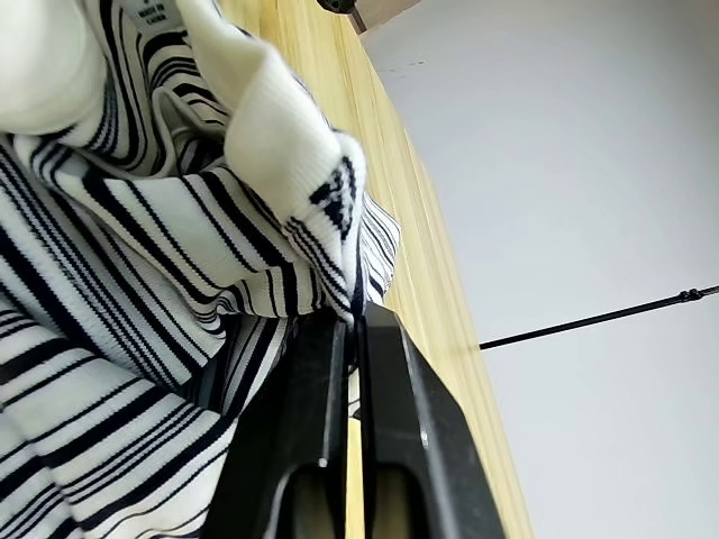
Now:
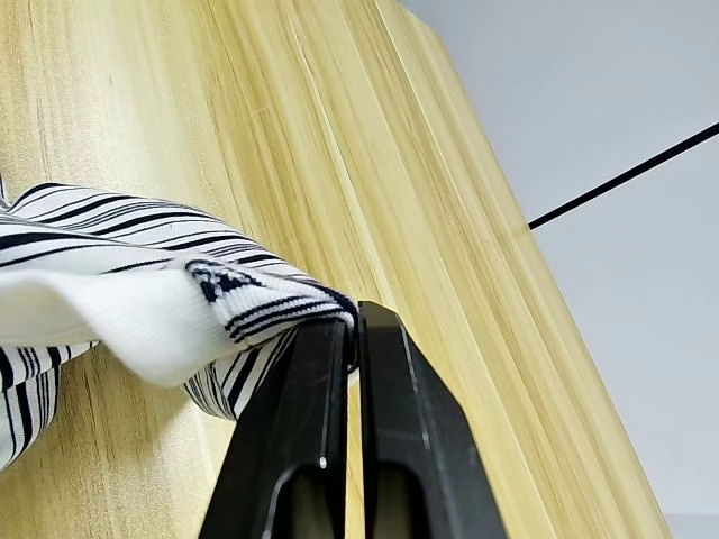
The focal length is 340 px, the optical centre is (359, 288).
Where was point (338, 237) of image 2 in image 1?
[412, 326]
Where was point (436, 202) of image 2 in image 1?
[446, 313]
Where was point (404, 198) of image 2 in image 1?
[434, 305]
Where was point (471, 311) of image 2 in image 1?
[468, 411]
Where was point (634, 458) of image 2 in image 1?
out of view
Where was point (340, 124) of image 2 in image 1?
[405, 237]
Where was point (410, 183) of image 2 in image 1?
[435, 294]
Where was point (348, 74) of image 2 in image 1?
[406, 202]
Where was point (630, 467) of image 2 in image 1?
out of view
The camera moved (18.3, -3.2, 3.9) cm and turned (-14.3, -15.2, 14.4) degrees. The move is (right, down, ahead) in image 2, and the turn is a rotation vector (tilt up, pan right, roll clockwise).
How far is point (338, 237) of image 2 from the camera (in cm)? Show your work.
Match in image 1: (412, 326)
Lens distortion: small
Corrected for the turn = (412, 326) rotated by (14.3, 15.2, -14.4) degrees = (509, 213)
Shift in x = 509 - 338 = 171 px
Pixels from centre = 509 - 359 = 150 px
Depth = (focal length · move right - pixels from centre · move ahead) / shift = (340 · 18.3 - 150 · 3.9) / 171 = (6222 - 585) / 171 = 5637 / 171 = 33.0 cm
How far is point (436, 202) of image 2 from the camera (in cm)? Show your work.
Match in image 1: (446, 313)
Lens distortion: small
Corrected for the turn = (446, 313) rotated by (14.3, 15.2, -14.4) degrees = (547, 187)
Shift in x = 547 - 436 = 111 px
Pixels from centre = 547 - 359 = 188 px
Depth = (focal length · move right - pixels from centre · move ahead) / shift = (340 · 18.3 - 188 · 3.9) / 111 = (6222 - 733.2) / 111 = 5488.8 / 111 = 49.4 cm
